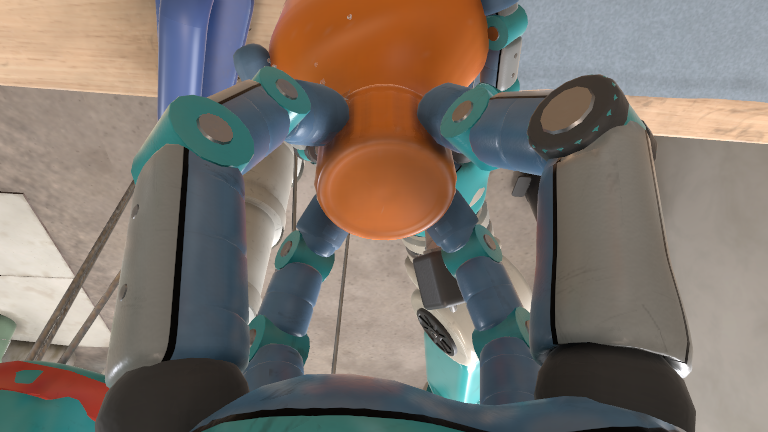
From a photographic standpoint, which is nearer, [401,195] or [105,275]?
[401,195]

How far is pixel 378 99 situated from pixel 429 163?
0.074 feet

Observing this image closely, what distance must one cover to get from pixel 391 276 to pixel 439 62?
1.837m

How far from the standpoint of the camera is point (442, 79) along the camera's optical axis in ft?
0.458

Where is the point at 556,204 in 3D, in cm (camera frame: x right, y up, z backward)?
(2.4, 0.2, -5.9)

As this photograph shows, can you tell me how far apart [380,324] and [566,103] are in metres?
2.232

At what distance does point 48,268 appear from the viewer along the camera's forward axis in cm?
183.7

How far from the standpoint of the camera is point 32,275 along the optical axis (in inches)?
73.51

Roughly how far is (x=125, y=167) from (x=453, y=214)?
1.660 m

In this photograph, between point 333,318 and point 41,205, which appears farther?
point 333,318

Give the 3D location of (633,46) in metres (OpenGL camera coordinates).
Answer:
(0.201, 0.136, -0.340)

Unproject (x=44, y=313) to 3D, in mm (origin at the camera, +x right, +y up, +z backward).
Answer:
(-1659, -476, -2066)

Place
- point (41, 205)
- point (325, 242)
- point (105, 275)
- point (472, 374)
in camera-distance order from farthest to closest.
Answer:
1. point (105, 275)
2. point (41, 205)
3. point (472, 374)
4. point (325, 242)

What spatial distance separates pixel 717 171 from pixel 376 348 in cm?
179.3

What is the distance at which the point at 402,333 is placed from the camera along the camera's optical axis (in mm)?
2286

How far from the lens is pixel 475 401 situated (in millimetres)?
432

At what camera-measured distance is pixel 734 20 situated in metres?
0.329

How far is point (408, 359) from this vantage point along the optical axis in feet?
8.150

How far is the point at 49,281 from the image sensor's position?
189.8 cm

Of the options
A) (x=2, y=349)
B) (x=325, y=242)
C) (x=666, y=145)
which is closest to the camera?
(x=325, y=242)

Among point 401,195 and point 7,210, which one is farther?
point 7,210

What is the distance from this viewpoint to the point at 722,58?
0.350 meters

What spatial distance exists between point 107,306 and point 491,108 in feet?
8.005
